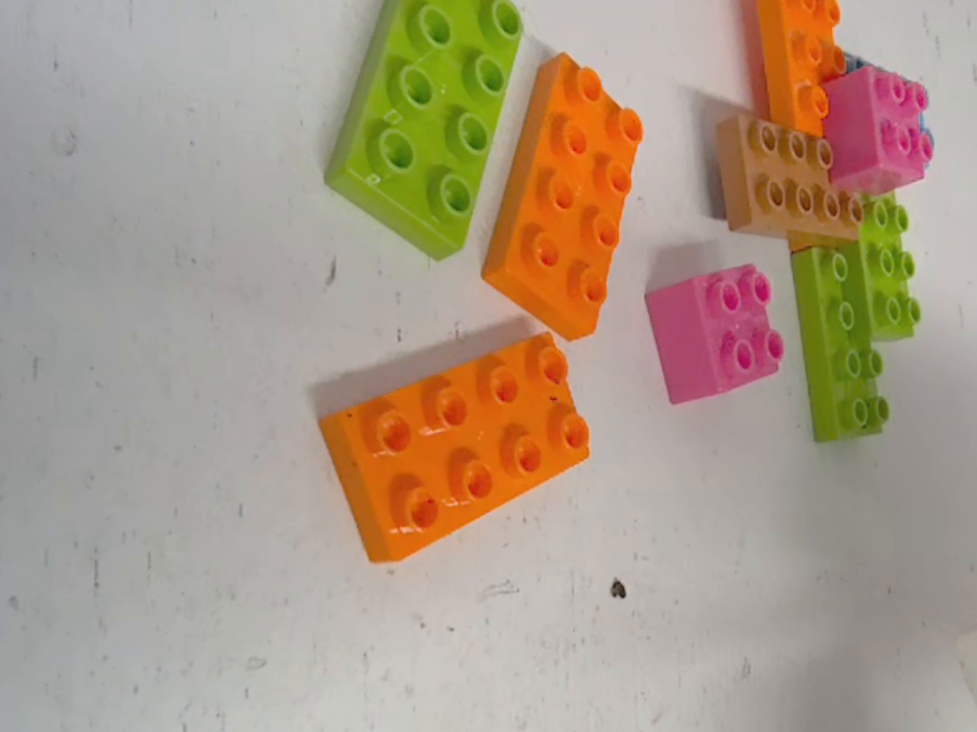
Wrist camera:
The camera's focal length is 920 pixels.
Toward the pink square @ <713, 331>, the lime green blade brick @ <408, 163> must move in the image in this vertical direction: down.
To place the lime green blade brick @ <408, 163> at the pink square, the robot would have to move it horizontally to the right in the image.
